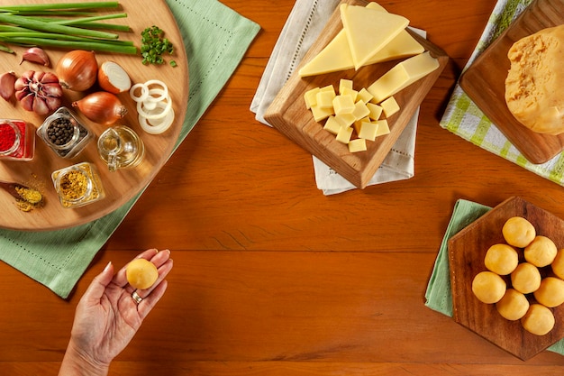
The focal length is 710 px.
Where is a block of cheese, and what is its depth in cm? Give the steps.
Location: (403, 76)
Endpoints: (371, 94), (434, 58)
Size in pixels = √((434 - 371)² + (94 - 58)²) = 73 px
Actual size ≈ 9.1 cm
Distance = focal length × actual size / size in pixels = 710 × 9.1 / 73 = 88.5 cm
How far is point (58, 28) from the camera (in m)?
0.88
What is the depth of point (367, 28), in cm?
87.4
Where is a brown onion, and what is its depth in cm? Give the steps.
Location: (101, 107)
Endpoints: (72, 103), (126, 112)
Size in pixels = √((126 - 72)² + (112 - 103)²) = 55 px
Actual size ≈ 6.8 cm
Distance = focal length × actual size / size in pixels = 710 × 6.8 / 55 = 87.8 cm
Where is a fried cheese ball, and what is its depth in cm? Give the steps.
Location: (518, 232)
Endpoints: (503, 226), (533, 238)
Size in pixels = √((533 - 503)² + (238 - 226)²) = 32 px
Actual size ≈ 4.2 cm
Distance = focal length × actual size / size in pixels = 710 × 4.2 / 32 = 93.2 cm
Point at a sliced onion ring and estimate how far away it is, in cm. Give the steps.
Location: (155, 114)
Endpoints: (137, 111), (171, 108)
Size in pixels = √((171 - 137)² + (111 - 108)²) = 34 px
Actual size ≈ 4.3 cm
Distance = focal length × actual size / size in pixels = 710 × 4.3 / 34 = 89.8 cm
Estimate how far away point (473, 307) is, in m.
0.94
